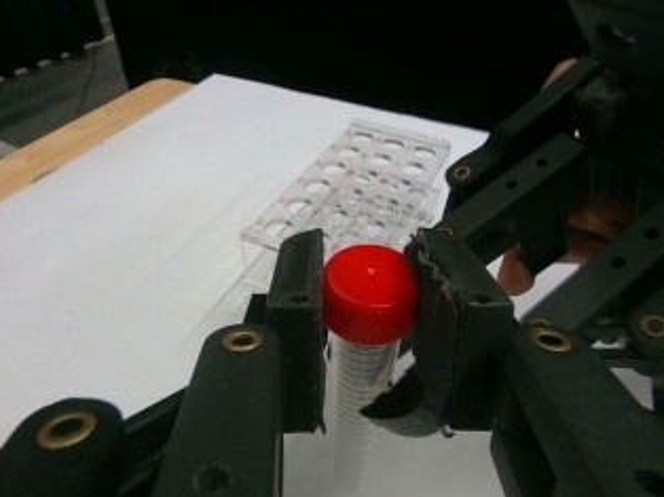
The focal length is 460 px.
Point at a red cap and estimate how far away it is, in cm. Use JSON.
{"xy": [371, 297], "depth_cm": 8.7}
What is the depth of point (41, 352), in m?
0.279
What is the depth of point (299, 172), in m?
0.432
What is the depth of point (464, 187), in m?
0.147
